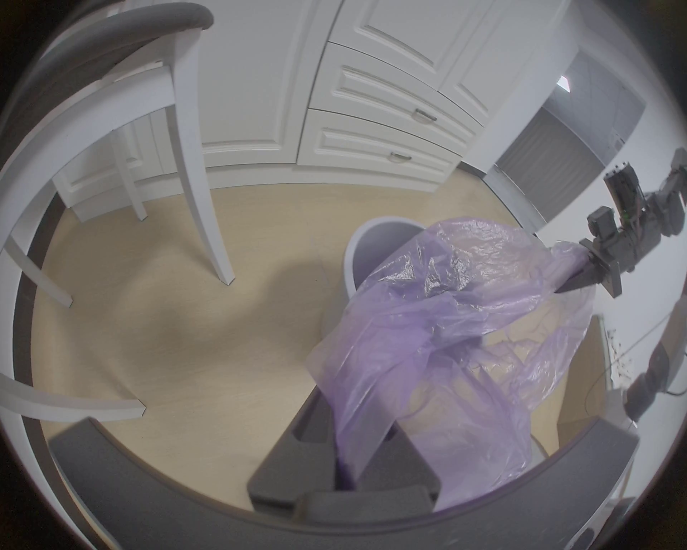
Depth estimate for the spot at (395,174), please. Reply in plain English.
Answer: The spot at (395,174) sits about 28.3 inches away.
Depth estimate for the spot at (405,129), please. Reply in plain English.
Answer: The spot at (405,129) sits about 20.5 inches away.
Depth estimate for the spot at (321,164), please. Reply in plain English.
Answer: The spot at (321,164) sits about 22.3 inches away.
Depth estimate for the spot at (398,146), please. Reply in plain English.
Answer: The spot at (398,146) sits about 23.2 inches away.
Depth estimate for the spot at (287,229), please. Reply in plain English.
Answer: The spot at (287,229) sits about 19.5 inches away.
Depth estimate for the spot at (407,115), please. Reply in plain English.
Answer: The spot at (407,115) sits about 18.5 inches away.
